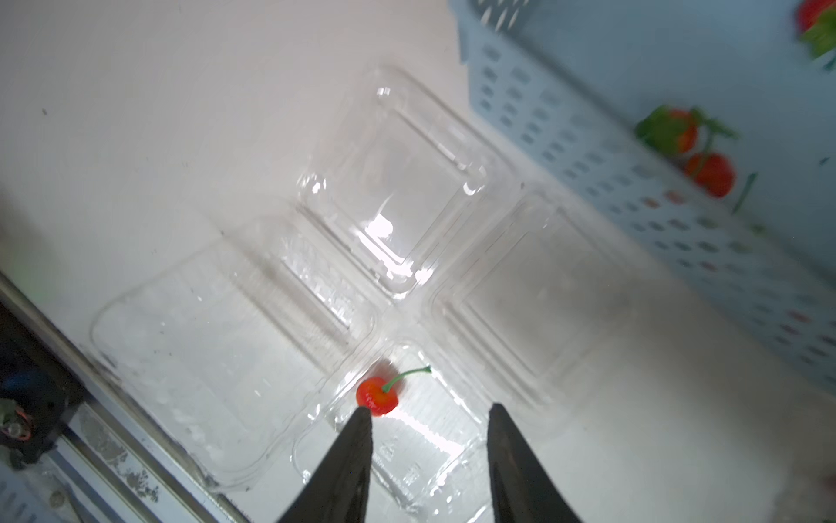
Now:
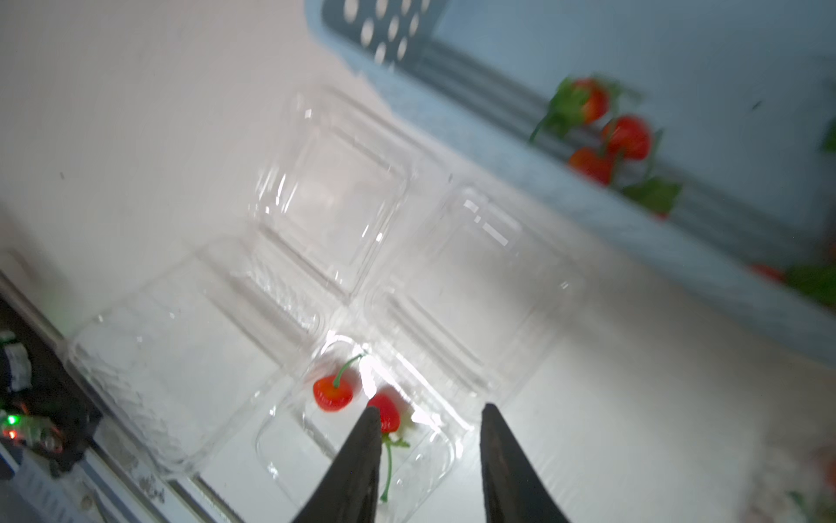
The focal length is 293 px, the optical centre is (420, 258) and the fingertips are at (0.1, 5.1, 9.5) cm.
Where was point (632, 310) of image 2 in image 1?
[682, 334]
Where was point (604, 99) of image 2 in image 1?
[695, 134]
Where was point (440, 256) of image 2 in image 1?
[503, 263]
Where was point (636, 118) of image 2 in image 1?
[724, 158]
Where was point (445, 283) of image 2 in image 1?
[506, 292]
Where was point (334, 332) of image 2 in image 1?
[384, 333]
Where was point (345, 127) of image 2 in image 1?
[414, 114]
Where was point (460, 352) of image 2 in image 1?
[515, 363]
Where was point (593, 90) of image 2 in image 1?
[690, 123]
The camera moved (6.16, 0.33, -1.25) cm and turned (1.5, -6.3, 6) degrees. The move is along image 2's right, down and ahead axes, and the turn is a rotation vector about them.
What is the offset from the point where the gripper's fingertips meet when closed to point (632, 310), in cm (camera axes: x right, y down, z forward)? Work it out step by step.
Same point in image 1: (682, 334)
Lens distortion: small
Without the rotation = (682, 334) rotated by (-1.5, 6.3, -6) degrees = (757, 319)
Parallax in x = 757 - 632 = 125 px
Pixels from centre = 757 - 420 = 337 px
Depth = (focal length * move right - pixels from centre * move ahead) / parallax = (293 * 6.16 - 337 * (-1.25)) / 125 = (1804.88 - (-421.25)) / 125 = 2226.13 / 125 = 17.8 cm
Right of the camera ~ 12.9 cm
Down from the camera ~ 2.9 cm
From the fingertips = (right, down, depth) - fingertips = (12.9, 2.9, 17.8) - (0.1, 5.1, 9.5) = (12.8, -2.2, 8.3) cm
Between the fingers? no
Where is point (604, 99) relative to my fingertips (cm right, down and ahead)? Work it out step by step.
Same point in image 1: (695, 134)
Lens distortion: small
Without the rotation = (695, 134) rotated by (-1.5, 6.3, -6) degrees = (742, 96)
Parallax in x = 742 - 604 = 138 px
Pixels from centre = 742 - 420 = 322 px
Depth = (focal length * move right - pixels from centre * move ahead) / parallax = (293 * 6.16 - 322 * (-1.25)) / 138 = (1804.88 - (-402.5)) / 138 = 2207.38 / 138 = 16.0 cm
Right of the camera ~ 10.1 cm
Down from the camera ~ -8.2 cm
From the fingertips = (right, down, depth) - fingertips = (10.1, -8.2, 16.0) - (0.1, 5.1, 9.5) = (10.0, -13.3, 6.5) cm
Between the fingers? no
